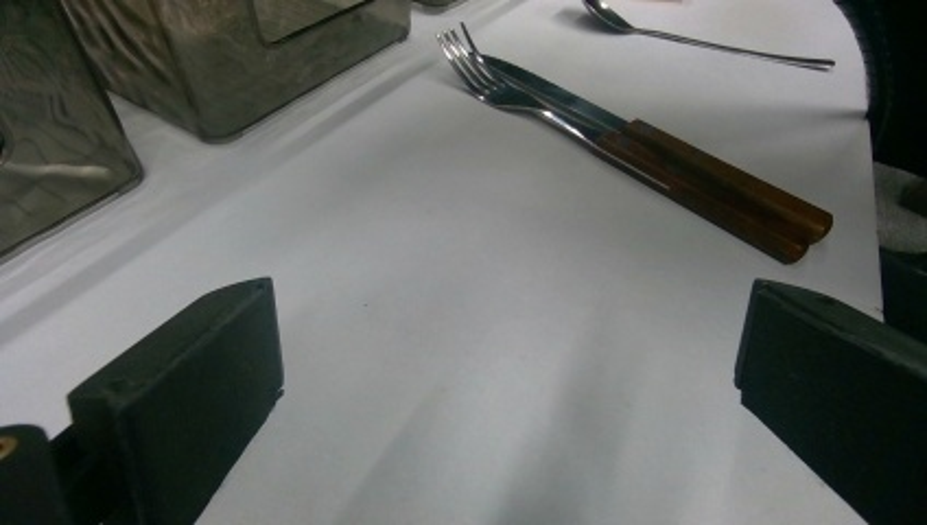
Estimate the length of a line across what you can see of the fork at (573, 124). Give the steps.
Actual span ~ 21.6 cm
Edge pixels: (439, 43), (795, 259)
Span in the image = sqrt((795 - 439)**2 + (259 - 43)**2) = 416 px
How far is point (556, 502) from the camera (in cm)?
12.9
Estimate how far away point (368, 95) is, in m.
0.247
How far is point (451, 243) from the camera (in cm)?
18.5
